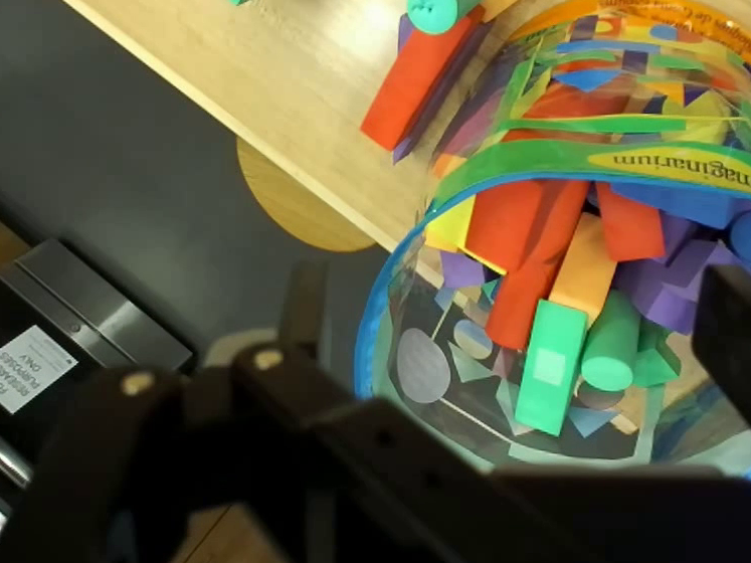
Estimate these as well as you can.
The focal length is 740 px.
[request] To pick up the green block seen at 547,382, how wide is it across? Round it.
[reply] about 4 centimetres
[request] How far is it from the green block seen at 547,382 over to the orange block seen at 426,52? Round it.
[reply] about 28 centimetres
